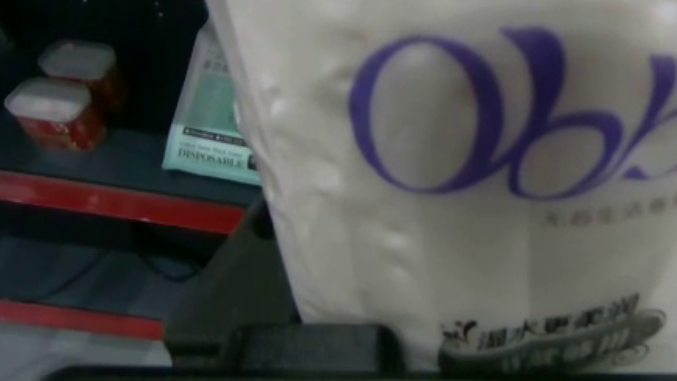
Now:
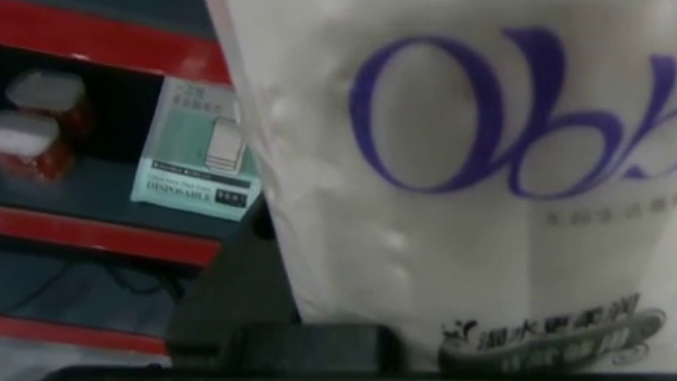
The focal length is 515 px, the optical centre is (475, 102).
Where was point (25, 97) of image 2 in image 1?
[57, 66]
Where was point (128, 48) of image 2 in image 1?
out of view
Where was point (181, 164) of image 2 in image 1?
[212, 129]
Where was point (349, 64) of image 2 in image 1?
moved
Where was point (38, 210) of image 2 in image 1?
[69, 180]
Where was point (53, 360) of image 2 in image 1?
[88, 349]
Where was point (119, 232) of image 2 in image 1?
[150, 201]
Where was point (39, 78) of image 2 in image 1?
[71, 49]
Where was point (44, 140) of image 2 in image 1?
[76, 106]
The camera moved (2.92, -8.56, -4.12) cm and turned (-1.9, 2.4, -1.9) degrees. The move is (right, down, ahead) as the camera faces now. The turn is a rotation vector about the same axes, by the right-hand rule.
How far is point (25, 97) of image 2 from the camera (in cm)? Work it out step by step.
Same point in image 1: (57, 66)
Lens distortion: small
Corrected for the turn = (57, 66) rotated by (1.9, -2.4, 1.9) degrees = (20, 32)
Shift in y = 32 - 97 = -65 px
Pixels from centre = 32 - 102 = -70 px
Depth = (focal length × move down - pixels from centre × move ahead) / shift = (515 × (-8.56) - (-70) × (-4.12)) / (-65) = (-4408.4 - 288.4) / (-65) = -4696.8 / (-65) = 72.3 cm
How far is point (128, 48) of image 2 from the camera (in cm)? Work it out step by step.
Same point in image 1: out of view, so can't triangulate
Depth by eye ≈ 41.7 cm
